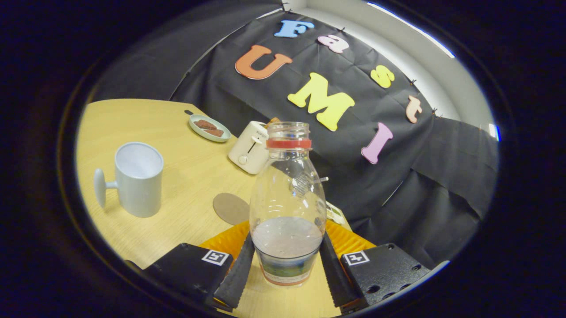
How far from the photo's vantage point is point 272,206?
92 millimetres

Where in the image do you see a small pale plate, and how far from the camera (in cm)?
[210, 128], 53.7 cm

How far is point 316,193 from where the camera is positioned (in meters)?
0.097

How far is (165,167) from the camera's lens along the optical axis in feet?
0.738

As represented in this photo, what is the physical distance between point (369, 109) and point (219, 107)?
0.929 metres

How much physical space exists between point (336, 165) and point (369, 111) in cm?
47.2

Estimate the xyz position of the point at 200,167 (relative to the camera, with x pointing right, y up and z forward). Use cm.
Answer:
(-21.3, -0.8, 31.1)

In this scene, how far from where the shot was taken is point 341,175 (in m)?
0.840

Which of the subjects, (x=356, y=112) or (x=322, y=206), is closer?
(x=322, y=206)

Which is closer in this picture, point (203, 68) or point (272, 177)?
point (272, 177)

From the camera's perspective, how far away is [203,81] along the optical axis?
0.683 meters

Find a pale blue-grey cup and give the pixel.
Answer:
(135, 179)

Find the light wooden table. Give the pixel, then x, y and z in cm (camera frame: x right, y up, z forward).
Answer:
[177,176], at (-22.3, -2.8, 23.4)

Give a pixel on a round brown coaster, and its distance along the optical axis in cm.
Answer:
(231, 208), 25.8 cm

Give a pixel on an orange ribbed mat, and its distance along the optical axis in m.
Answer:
(230, 240), 0.093 m

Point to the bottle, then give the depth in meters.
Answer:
(287, 198), 0.091 meters

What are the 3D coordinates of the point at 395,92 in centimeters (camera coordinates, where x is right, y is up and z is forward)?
(83.6, 64.3, 74.3)

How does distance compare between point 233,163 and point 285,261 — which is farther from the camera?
point 233,163

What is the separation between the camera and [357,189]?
2.844 ft

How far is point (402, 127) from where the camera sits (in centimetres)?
79.0

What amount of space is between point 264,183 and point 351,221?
108.2 cm

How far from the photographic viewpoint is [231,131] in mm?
756

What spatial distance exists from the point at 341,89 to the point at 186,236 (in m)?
1.001
